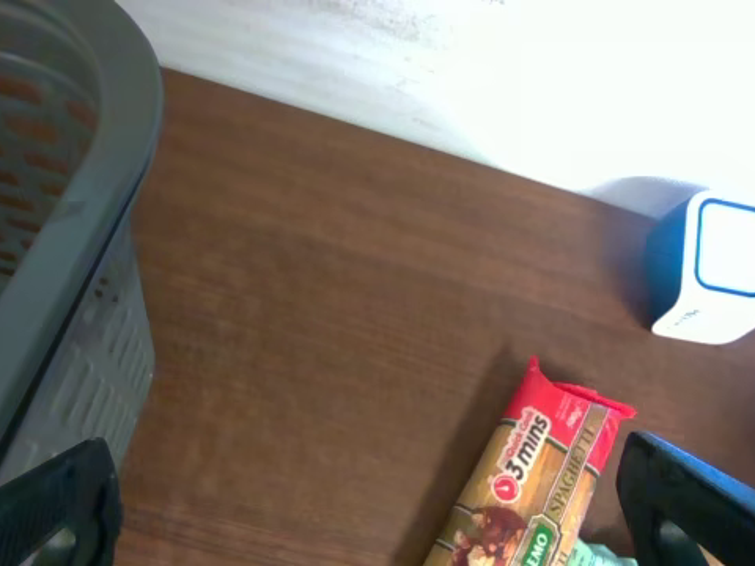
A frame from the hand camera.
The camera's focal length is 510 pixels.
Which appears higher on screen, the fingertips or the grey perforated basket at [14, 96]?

The grey perforated basket at [14, 96].

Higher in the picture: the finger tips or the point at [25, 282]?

The point at [25, 282].

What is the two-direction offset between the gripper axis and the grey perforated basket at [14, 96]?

Left by 6.3 in, up by 1.9 in.

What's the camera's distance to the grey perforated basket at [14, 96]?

8.9 in.

